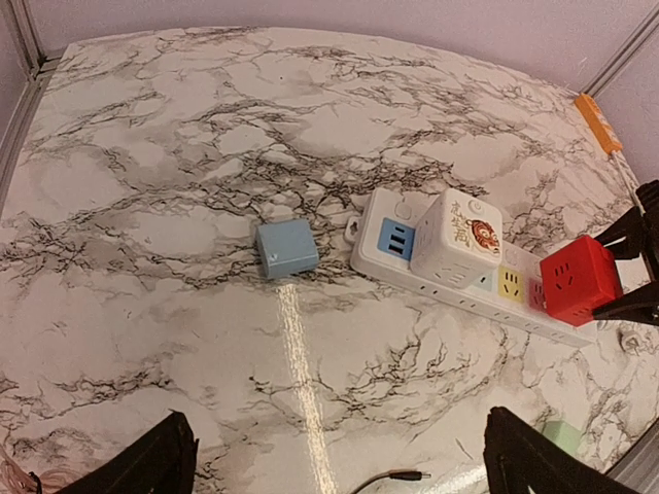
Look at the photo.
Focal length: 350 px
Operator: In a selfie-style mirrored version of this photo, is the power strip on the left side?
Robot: yes
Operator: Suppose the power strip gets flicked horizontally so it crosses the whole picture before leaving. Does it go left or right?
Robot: left
